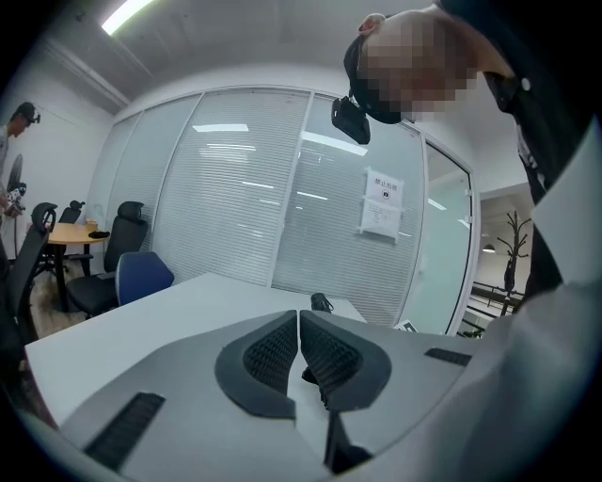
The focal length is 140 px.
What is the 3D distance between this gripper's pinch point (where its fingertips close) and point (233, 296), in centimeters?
69.8

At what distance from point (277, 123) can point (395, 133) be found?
38.65 inches

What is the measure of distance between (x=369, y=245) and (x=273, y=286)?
0.71 metres

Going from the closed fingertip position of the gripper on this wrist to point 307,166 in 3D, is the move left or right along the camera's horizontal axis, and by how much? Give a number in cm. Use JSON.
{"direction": "right", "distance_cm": 5.1}

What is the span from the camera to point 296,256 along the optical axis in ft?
2.98

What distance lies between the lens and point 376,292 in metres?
0.93

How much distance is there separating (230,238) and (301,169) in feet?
2.15

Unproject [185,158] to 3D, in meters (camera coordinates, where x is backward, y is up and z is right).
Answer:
(-0.865, 0.666, -0.903)

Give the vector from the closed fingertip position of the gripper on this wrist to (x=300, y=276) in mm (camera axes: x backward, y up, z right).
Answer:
(-801, -174, 6)

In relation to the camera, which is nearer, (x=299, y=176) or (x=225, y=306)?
(x=225, y=306)

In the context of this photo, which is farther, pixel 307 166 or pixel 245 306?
pixel 307 166

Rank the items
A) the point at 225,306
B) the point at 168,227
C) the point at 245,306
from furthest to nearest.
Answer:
the point at 168,227
the point at 245,306
the point at 225,306

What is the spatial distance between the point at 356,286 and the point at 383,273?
0.22 m

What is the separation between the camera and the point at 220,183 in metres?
0.88

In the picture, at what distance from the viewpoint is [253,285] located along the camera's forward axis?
2.825ft

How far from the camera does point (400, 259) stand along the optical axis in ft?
3.04

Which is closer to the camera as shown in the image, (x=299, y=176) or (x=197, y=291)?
(x=197, y=291)

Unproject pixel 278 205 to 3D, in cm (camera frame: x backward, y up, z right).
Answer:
(-89.3, 23.1, -12.6)

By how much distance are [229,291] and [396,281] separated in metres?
1.14

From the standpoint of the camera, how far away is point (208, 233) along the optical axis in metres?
0.89

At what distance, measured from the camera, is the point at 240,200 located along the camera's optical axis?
886mm

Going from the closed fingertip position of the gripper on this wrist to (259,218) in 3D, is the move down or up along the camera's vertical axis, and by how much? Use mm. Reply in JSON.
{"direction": "up", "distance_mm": 200}

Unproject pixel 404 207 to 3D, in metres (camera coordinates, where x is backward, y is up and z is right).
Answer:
(-0.913, 0.257, 0.806)

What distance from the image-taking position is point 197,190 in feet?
2.88

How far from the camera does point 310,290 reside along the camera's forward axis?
91.4 centimetres

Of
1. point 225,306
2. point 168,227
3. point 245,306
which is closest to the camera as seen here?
point 225,306

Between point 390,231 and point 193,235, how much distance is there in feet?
4.65
